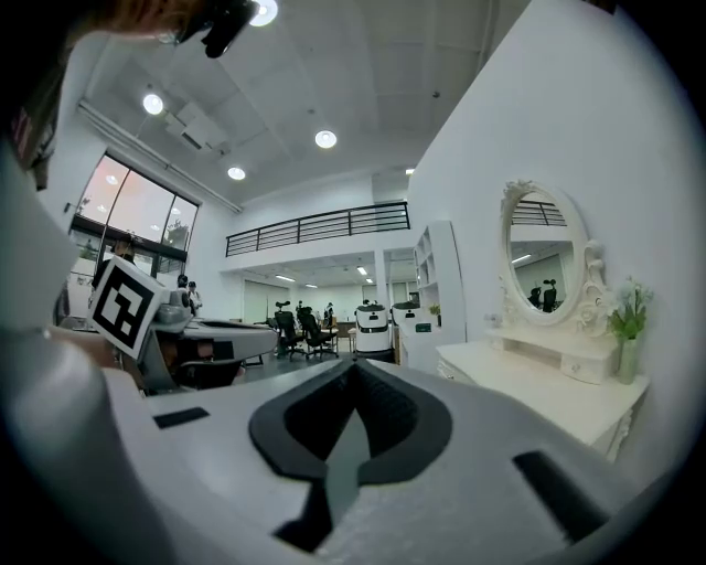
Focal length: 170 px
How far is pixel <290, 253> from me, looking through this camera (m)?
~4.62 m
Estimate the camera's range to pixel <241, 164>. In m, please.
~4.05 m
Which is nearer in depth, pixel <318, 170> or pixel <444, 334>?
pixel <444, 334>
Which sits in front relative to the camera, pixel <450, 208> or pixel <234, 241>?
pixel <450, 208>
